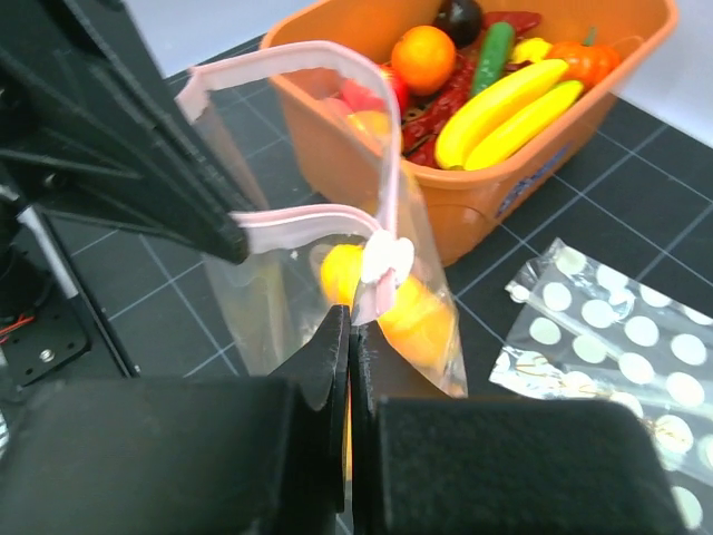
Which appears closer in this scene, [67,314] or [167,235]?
[167,235]

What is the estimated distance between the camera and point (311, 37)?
44.7cm

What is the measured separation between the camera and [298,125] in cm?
41.3

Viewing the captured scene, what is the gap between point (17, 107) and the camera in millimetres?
128

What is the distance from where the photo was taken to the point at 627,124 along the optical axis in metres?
0.576

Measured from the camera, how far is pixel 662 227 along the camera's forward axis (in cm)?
48.8

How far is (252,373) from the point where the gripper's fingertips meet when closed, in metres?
0.291

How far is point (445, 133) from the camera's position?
17.39 inches

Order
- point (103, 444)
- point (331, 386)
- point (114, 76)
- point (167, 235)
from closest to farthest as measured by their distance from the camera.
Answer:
point (103, 444) < point (331, 386) < point (114, 76) < point (167, 235)

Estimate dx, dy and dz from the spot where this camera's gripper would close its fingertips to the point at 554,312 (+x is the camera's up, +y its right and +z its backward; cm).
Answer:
(-2.7, 19.4, -27.5)

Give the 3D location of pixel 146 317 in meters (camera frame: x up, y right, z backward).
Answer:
(-0.051, -0.215, -0.440)

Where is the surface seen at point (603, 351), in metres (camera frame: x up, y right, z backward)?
(-0.078, 0.227, -0.400)

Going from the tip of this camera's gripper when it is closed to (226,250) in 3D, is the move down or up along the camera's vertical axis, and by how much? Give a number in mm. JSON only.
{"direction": "up", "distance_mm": 23}

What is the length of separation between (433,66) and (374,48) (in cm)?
7.9

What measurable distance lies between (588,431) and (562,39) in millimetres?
617

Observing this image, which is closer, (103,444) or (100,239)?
(103,444)

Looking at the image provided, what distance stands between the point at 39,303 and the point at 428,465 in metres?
0.518

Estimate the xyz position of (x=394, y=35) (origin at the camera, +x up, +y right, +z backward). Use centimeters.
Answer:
(28.4, 4.5, -53.2)

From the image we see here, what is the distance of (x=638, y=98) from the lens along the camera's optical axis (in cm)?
59.7

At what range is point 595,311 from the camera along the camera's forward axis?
1.385 feet

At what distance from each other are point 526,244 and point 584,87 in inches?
7.09

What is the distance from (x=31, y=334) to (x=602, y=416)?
517 mm

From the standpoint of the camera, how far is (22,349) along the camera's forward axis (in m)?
0.413

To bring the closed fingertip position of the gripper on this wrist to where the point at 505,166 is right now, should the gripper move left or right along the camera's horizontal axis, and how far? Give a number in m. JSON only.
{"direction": "right", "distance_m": 0.109}

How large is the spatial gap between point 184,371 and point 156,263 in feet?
0.436

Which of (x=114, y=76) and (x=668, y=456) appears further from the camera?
(x=668, y=456)

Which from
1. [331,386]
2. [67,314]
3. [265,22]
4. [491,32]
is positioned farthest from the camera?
[265,22]
